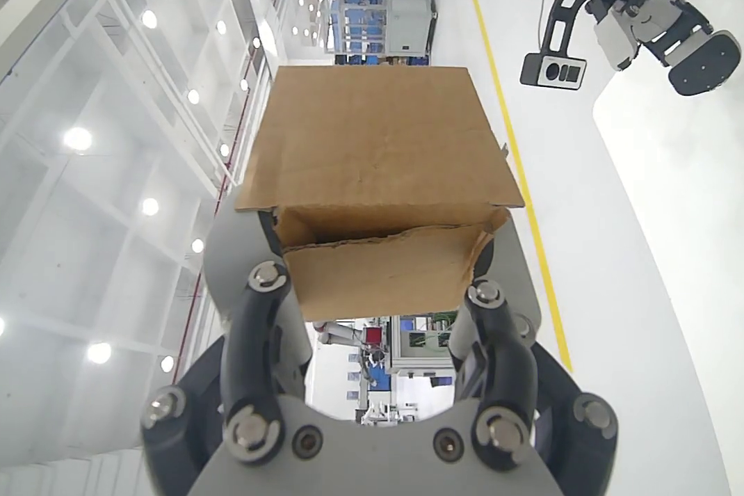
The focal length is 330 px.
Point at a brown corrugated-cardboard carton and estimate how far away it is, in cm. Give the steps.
Location: (386, 182)
Edge pixels: (239, 194), (518, 190)
Size in pixels = sqrt((518 - 239)**2 + (194 - 190)**2) = 279 px
True size ~ 8.4 cm
Depth = focal length * true size / size in pixels = 330 * 8.4 / 279 = 9.9 cm
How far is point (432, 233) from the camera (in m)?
0.104
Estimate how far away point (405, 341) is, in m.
3.082
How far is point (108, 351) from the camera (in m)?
5.918
